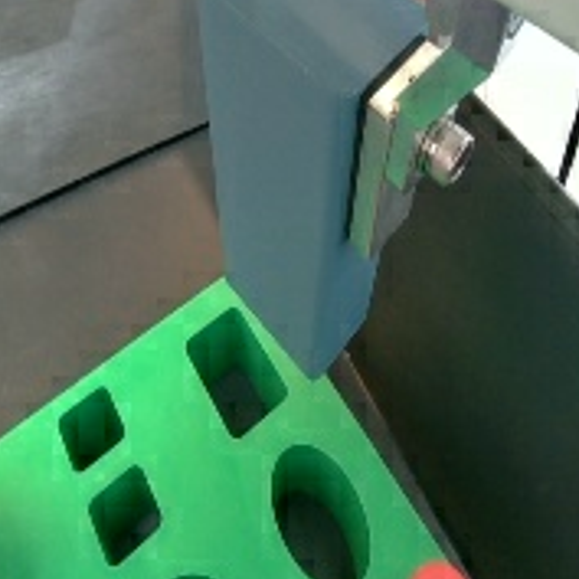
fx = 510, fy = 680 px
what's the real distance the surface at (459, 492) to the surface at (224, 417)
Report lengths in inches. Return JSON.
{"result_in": 5.4}
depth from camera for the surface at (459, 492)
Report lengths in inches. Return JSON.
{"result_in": 11.0}
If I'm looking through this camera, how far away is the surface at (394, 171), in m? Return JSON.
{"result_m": 0.113}
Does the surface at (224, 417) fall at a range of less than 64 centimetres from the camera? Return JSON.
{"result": true}
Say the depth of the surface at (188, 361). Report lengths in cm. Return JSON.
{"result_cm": 27.5}
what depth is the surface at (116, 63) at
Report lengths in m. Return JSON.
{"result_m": 0.396}
